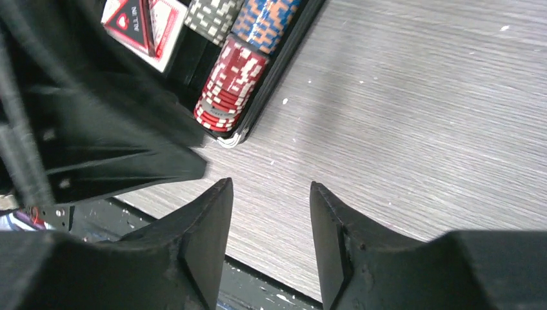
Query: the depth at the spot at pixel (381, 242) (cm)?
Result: 6.9 centimetres, roughly.
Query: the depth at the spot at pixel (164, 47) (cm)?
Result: 26.5 centimetres, roughly.
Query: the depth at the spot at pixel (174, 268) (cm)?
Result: 6.3 centimetres, roughly.
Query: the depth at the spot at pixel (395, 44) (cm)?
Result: 22.4 centimetres, roughly.
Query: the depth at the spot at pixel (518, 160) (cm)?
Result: 21.3 centimetres, roughly.
